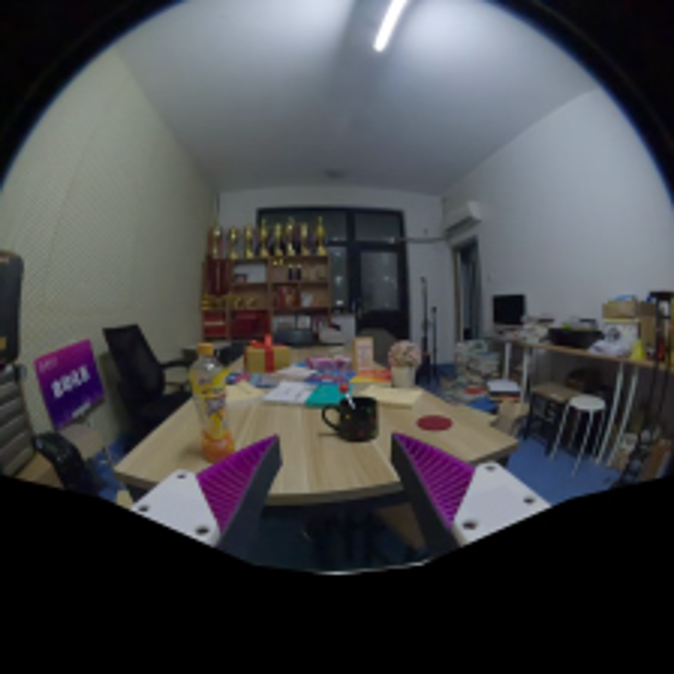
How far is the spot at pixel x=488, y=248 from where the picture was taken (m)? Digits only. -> 2.87
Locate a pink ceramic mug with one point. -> pink ceramic mug not found
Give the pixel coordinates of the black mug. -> x=353, y=416
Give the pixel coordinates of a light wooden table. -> x=302, y=458
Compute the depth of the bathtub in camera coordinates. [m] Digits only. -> bathtub not found
